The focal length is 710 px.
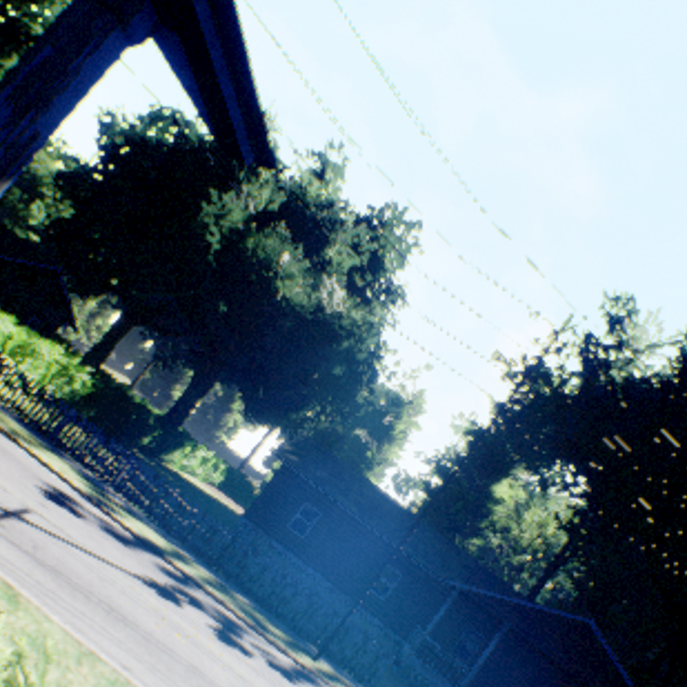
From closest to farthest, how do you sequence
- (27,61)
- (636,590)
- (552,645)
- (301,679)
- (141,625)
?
1. (27,61)
2. (141,625)
3. (301,679)
4. (552,645)
5. (636,590)

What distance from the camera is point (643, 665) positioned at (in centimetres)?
5911

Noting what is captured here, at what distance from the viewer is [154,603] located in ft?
42.7

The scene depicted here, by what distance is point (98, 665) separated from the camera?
8.27 m

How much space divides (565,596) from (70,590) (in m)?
70.4

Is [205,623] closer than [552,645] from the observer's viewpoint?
Yes

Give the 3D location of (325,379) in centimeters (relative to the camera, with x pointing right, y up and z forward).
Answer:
(-103, -259, 4462)

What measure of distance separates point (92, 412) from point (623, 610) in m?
47.8

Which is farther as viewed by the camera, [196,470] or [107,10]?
[196,470]

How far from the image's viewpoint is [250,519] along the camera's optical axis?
3450 cm

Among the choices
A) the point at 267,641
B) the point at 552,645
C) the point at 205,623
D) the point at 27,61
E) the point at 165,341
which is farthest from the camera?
the point at 165,341

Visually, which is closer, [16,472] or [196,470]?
[16,472]

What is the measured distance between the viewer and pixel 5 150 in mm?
3221

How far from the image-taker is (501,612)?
27.9 m

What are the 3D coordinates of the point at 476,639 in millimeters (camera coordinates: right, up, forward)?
(8313, -18480, 41299)

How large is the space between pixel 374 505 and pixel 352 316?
1344 centimetres

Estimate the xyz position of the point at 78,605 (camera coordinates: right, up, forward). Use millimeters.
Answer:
(-3923, -3944, 10181)

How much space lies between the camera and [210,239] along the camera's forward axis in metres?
37.1

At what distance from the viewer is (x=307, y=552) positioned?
111 feet

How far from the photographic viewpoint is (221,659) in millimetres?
12486

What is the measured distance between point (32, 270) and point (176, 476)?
14.3 m

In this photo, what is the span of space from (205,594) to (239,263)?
24052 millimetres

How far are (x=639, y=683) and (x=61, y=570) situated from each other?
65.6 m
